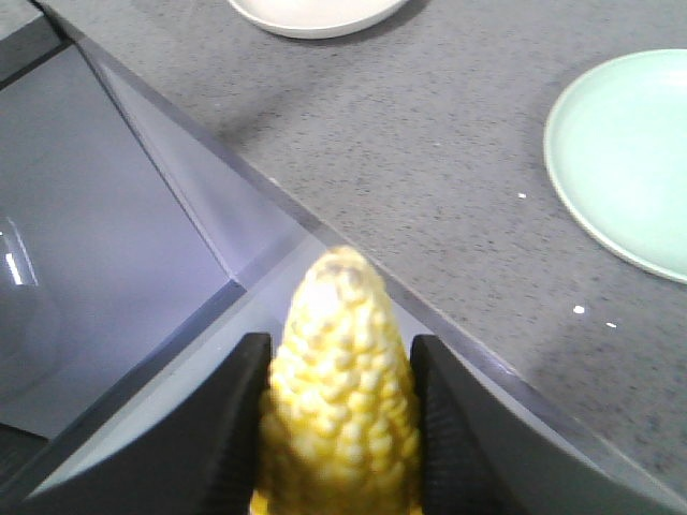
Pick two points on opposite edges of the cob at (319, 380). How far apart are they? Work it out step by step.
True span ~ 2.7 cm
Opposite edges: (268, 380), (412, 380)
Apparent span = 412 - 268 = 144 px
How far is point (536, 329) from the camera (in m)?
0.325
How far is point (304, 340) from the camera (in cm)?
8.9
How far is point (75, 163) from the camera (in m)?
0.726
